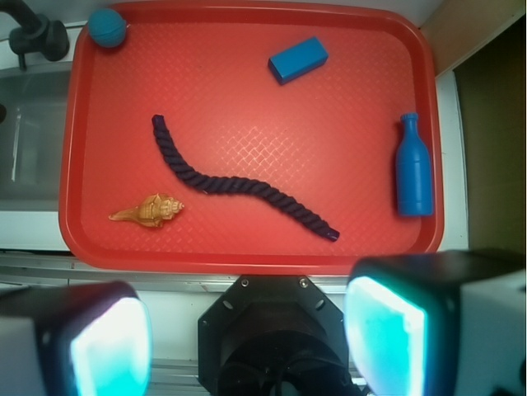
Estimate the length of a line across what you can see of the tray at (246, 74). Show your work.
Physical size ≈ 40.6 cm
Edge pixels: (64, 135), (439, 139)
Apparent size = √((439 − 64)² + (139 − 135)²) = 375 px
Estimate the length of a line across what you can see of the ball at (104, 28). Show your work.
Physical size ≈ 4.1 cm
Edge pixels: (88, 28), (126, 28)
Apparent size = 126 − 88 = 38 px
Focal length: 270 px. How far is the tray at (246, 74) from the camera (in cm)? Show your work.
Depth = focal length × physical size / apparent size = 270 × 40.6 / 375 = 29.2 cm
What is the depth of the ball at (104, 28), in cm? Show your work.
Depth = focal length × physical size / apparent size = 270 × 4.1 / 38 = 29.1 cm
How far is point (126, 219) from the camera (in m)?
0.282
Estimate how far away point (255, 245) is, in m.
0.284
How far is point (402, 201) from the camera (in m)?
0.277
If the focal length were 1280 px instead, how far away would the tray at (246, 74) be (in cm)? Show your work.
Depth = focal length × physical size / apparent size = 1280 × 40.6 / 375 = 138.6 cm
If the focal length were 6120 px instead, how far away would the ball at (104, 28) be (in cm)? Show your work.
Depth = focal length × physical size / apparent size = 6120 × 4.1 / 38 = 660.3 cm
